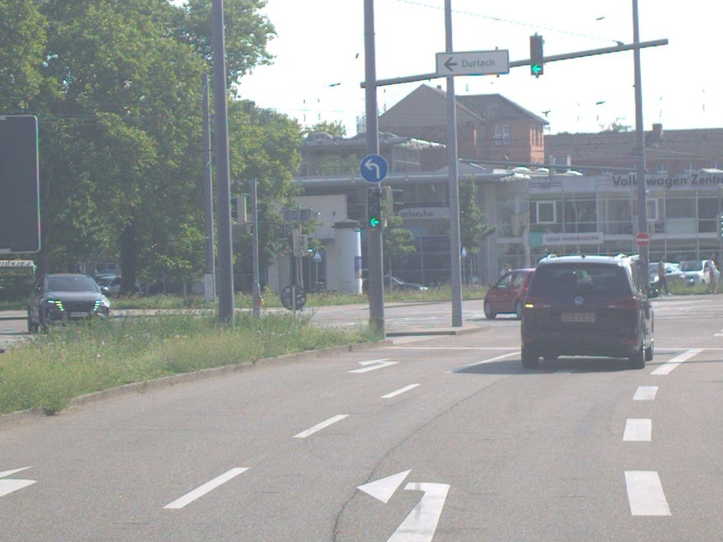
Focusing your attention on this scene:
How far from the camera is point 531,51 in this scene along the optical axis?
1771 inches

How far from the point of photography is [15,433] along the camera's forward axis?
20.3 meters

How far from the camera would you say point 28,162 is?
2617 centimetres

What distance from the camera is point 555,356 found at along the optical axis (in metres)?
33.6

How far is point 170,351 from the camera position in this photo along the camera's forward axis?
30.0 metres

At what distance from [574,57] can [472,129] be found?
7.88 m

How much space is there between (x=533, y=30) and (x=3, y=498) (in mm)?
31652

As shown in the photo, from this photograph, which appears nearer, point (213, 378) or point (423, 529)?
point (423, 529)

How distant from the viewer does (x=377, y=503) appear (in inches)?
575

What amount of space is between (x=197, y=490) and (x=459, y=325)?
34706 mm

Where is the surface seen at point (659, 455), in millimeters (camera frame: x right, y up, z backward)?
(2481, -1527, -18465)

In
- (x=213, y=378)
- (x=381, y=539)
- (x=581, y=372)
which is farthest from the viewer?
(x=581, y=372)

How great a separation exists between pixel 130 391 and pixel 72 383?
2424 mm

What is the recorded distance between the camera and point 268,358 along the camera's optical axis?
32649 mm

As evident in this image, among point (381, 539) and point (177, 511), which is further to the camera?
point (177, 511)

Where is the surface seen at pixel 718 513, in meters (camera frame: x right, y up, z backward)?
(2.25, -1.52, -14.02)

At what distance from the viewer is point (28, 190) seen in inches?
1031

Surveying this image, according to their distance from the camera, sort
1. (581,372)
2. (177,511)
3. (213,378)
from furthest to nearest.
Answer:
(581,372)
(213,378)
(177,511)

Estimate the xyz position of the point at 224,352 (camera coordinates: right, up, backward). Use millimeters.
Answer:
(-1877, -1105, -30298)

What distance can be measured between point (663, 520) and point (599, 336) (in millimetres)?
18991

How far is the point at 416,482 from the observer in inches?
633

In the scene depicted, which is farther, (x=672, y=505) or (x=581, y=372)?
(x=581, y=372)

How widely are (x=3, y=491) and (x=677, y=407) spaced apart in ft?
35.7
